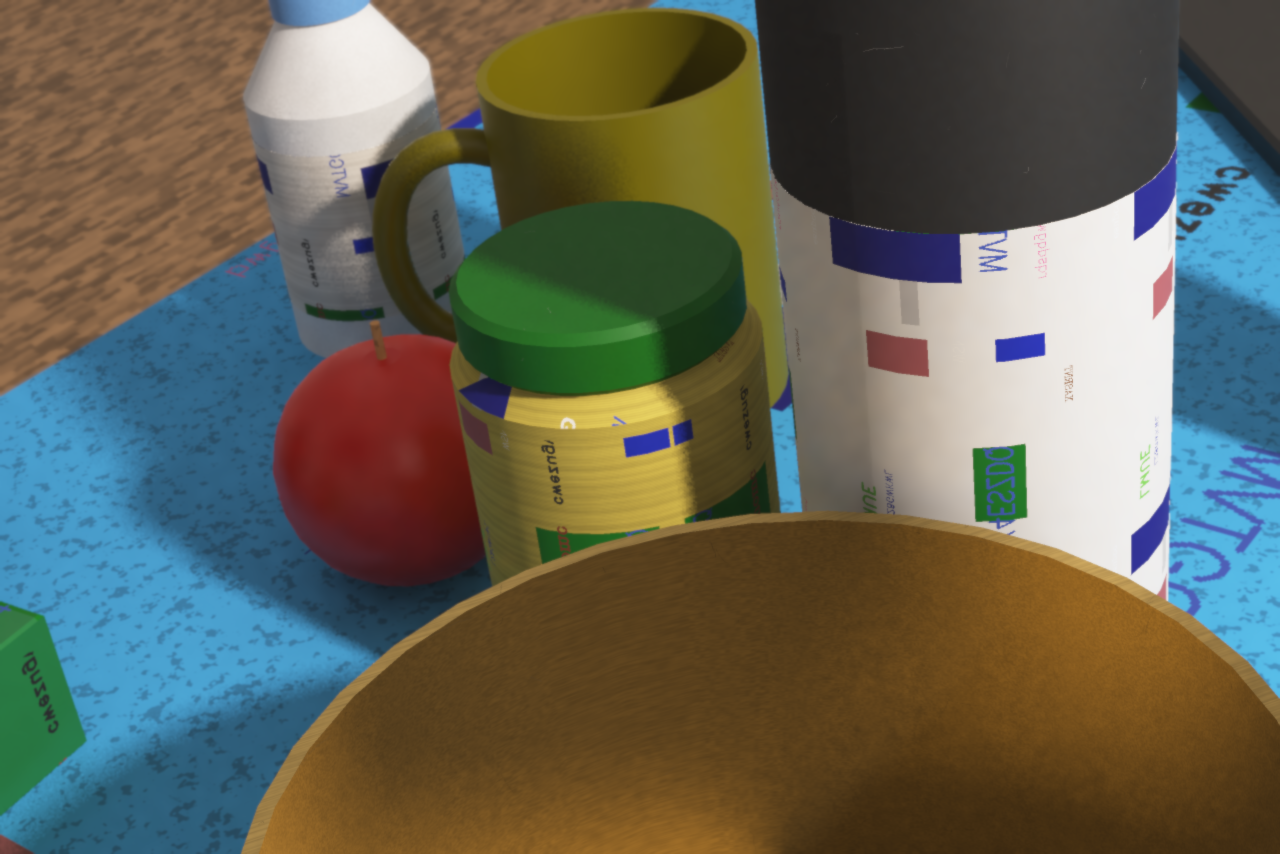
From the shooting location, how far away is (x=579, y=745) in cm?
40.5

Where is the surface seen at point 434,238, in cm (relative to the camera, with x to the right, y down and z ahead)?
(-6.4, -5.9, 64.5)

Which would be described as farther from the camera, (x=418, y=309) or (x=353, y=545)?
(x=418, y=309)

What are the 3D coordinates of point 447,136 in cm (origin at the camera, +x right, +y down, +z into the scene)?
(-5.3, -8.0, 57.3)

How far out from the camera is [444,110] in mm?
2563

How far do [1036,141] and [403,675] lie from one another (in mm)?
145

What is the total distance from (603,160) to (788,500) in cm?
10.5

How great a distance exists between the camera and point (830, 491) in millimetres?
410

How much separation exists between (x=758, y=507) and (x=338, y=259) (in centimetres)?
22.5

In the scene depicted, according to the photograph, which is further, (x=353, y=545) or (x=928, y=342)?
(x=353, y=545)

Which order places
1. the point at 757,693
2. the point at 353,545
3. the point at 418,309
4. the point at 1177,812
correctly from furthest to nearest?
the point at 418,309, the point at 353,545, the point at 757,693, the point at 1177,812

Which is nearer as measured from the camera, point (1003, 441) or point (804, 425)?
point (1003, 441)

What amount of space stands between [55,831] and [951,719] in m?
0.216

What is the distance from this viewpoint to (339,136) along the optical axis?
0.614 meters

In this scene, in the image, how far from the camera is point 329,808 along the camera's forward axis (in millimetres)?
357

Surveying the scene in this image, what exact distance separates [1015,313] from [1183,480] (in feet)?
0.653

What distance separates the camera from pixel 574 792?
0.410 metres

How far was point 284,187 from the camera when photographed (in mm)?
629

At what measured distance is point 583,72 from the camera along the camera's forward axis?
23.89 inches

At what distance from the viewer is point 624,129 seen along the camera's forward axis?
53.8 cm

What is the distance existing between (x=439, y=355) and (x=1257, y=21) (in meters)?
0.392

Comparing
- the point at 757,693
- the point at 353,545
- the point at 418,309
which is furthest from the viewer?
the point at 418,309

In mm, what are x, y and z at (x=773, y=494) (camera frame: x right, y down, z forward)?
(30, 15, 467)
